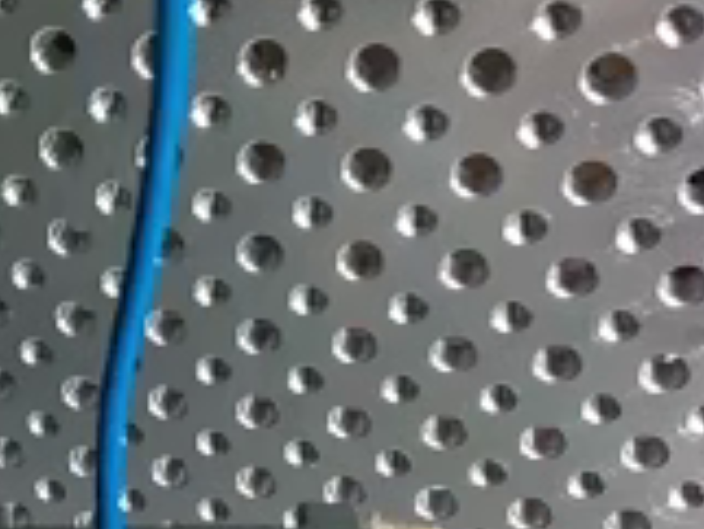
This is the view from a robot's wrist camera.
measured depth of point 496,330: 27.2 cm
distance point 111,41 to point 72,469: 10.7 cm
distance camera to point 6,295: 27.8 cm
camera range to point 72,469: 30.2 cm
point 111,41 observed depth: 24.8 cm
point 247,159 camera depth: 26.0 cm
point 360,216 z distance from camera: 26.2 cm
